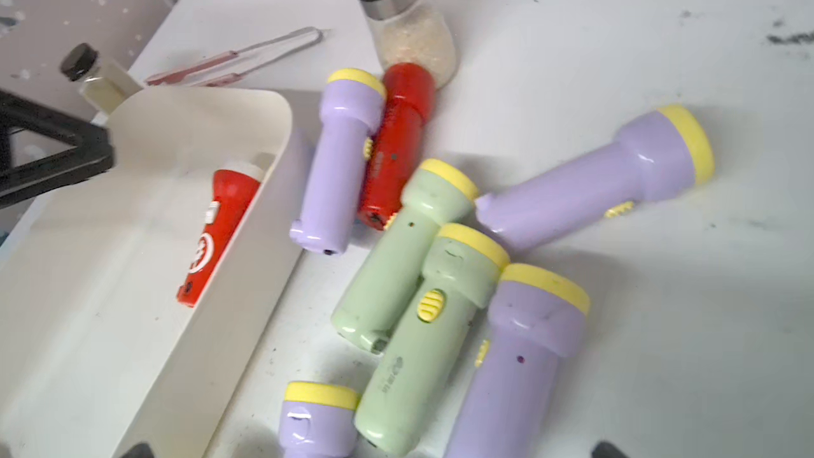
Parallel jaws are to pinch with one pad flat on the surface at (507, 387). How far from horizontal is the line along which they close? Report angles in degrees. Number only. 81
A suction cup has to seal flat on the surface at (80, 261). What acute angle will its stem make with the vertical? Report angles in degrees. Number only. 88
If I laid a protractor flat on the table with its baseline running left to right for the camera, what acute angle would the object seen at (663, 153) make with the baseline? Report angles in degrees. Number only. 15
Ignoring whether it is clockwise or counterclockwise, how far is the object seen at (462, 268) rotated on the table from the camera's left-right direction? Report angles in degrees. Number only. 56
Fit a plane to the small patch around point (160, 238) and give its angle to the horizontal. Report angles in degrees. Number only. 2
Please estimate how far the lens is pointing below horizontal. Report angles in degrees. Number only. 54
